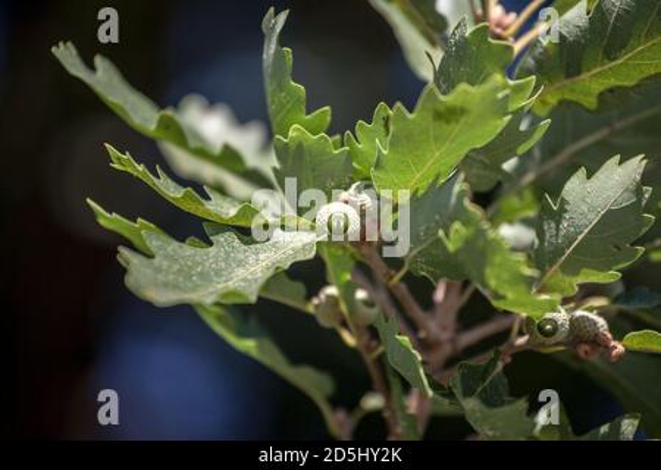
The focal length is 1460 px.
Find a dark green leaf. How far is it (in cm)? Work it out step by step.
Location: (592, 226)
Edge pixels: (547, 290), (641, 157)
Size in the image = sqrt((641 - 547)^2 + (290 - 157)^2) = 163 px
Physical size ≈ 4.4 cm
Distance from the camera = focal length * physical size / size in the image = 1460 * 4.4 / 163 = 39.4 cm
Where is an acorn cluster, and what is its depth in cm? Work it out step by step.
Location: (575, 334)
Edge pixels: (526, 323), (623, 347)
Size in the image = sqrt((623 - 526)^2 + (347 - 323)^2) = 100 px
Physical size ≈ 2.7 cm
Distance from the camera = focal length * physical size / size in the image = 1460 * 2.7 / 100 = 39.4 cm
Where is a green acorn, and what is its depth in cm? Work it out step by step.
Location: (328, 307)
Edge pixels: (326, 285), (329, 326)
Size in the image = sqrt((329 - 326)^2 + (326 - 285)^2) = 41 px
Physical size ≈ 1.3 cm
Distance from the camera = focal length * physical size / size in the image = 1460 * 1.3 / 41 = 46.3 cm
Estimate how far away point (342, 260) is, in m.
0.43
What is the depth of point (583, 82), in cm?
42.5
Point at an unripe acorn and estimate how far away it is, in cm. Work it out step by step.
Location: (338, 221)
Edge pixels: (318, 212), (359, 229)
Size in the image = sqrt((359 - 318)^2 + (229 - 212)^2) = 44 px
Physical size ≈ 1.2 cm
Distance from the camera = focal length * physical size / size in the image = 1460 * 1.2 / 44 = 39.8 cm
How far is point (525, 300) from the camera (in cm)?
36.0
